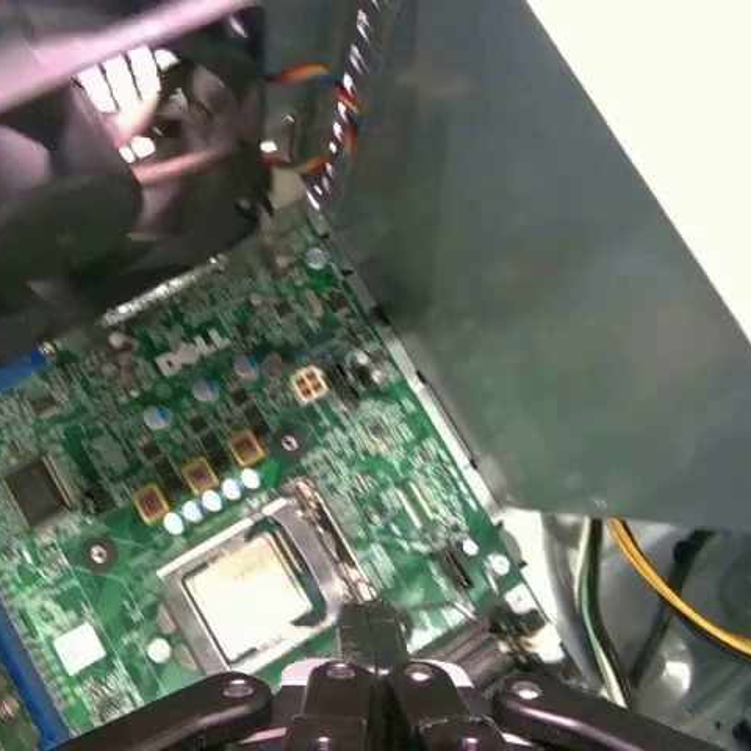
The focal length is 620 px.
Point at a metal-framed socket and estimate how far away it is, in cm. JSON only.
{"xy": [319, 551], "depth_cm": 21.7}
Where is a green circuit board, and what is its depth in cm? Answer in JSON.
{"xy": [68, 581], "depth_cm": 20.9}
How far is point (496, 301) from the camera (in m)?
0.161
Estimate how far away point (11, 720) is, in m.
0.178
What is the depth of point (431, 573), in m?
0.224
